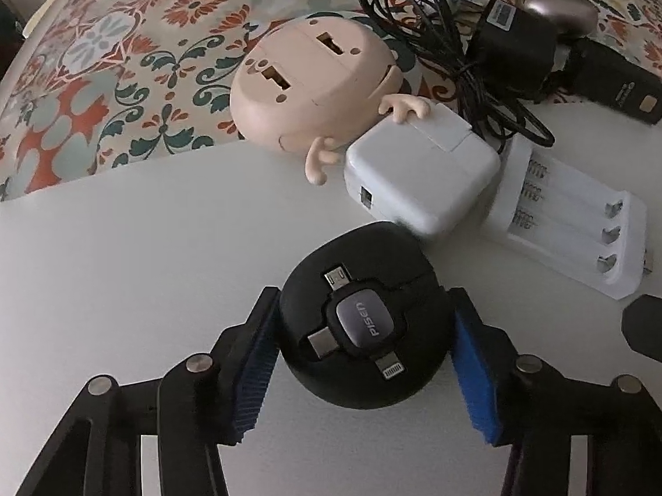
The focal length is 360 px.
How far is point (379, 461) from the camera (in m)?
0.099
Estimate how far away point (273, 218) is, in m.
0.139
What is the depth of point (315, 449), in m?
0.101
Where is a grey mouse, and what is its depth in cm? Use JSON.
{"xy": [576, 16], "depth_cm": 17.3}
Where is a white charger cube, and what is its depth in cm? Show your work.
Pixel: (417, 173)
Edge pixels: (372, 128), (468, 210)
Apparent span = sqrt((468 - 372)^2 + (210 - 128)^2) = 126 px
True span: about 4.3 cm
Distance from the camera = focal length * true span / apparent span = 360 * 4.3 / 126 = 12.3 cm
